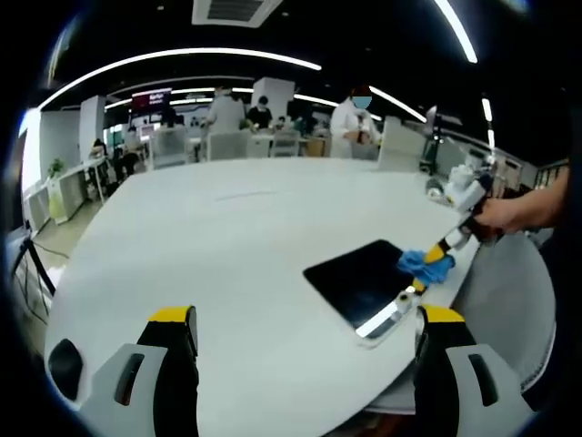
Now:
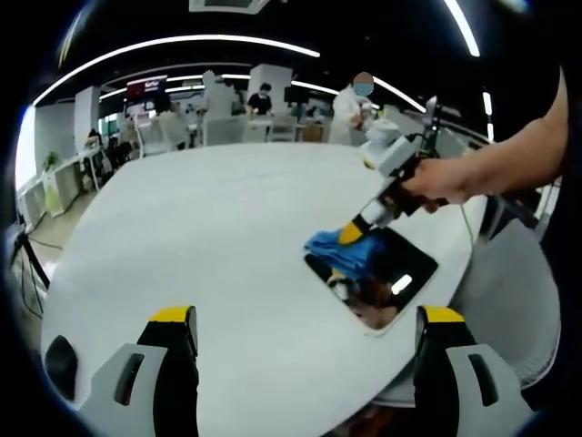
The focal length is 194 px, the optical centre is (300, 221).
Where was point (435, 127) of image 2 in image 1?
[436, 137]
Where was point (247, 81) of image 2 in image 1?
[250, 94]
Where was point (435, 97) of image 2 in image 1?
[435, 106]
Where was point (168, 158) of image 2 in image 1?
[173, 172]
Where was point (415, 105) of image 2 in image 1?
[415, 115]
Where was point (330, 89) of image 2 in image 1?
[331, 102]
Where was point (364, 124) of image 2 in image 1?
[364, 136]
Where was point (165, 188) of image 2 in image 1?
[171, 202]
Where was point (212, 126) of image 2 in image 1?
[216, 140]
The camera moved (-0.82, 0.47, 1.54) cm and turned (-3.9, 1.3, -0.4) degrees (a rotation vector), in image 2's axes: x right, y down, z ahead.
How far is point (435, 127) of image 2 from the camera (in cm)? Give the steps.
In image 1: (436, 137)
Lens distortion: too large to triangulate
Estimated depth ≈ 159.2 cm
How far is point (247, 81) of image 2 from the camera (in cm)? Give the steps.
In image 1: (250, 94)
Lens distortion: too large to triangulate
Estimated depth ≈ 401.5 cm
